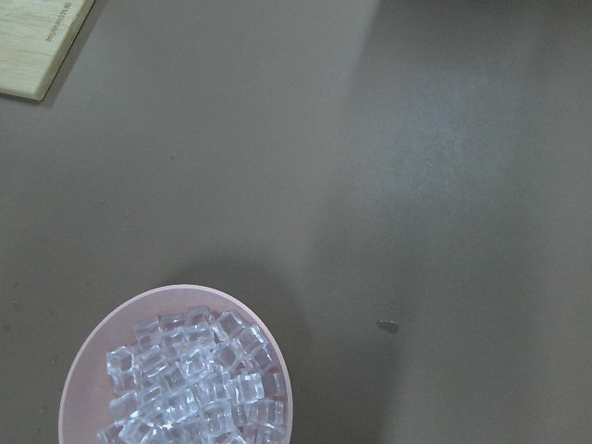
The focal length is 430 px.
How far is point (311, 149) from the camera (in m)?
0.504
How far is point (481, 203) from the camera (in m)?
0.449
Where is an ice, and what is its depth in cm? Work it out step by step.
Pixel: (146, 330)
Endpoints: (144, 320), (152, 345)
Apparent size = sqrt((152 - 144)**2 + (345 - 320)**2) = 26 px
Physical size ~ 2.5 cm
Distance = focal length * physical size / apparent size = 430 * 2.5 / 26 = 41.3 cm
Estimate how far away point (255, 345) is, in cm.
38.7
